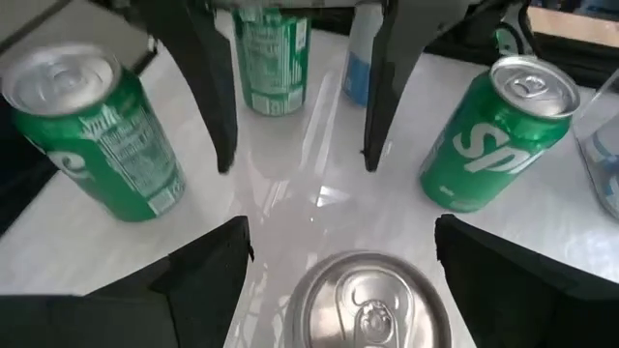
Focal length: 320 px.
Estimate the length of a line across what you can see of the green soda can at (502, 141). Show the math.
Actual size ≈ 6.1 cm
Edges: (464, 98), (525, 166)
Size in pixels = √((525 - 464)² + (166 - 98)²) = 91 px
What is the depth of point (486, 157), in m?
0.21
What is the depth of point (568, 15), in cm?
46.1
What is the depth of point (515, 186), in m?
0.30
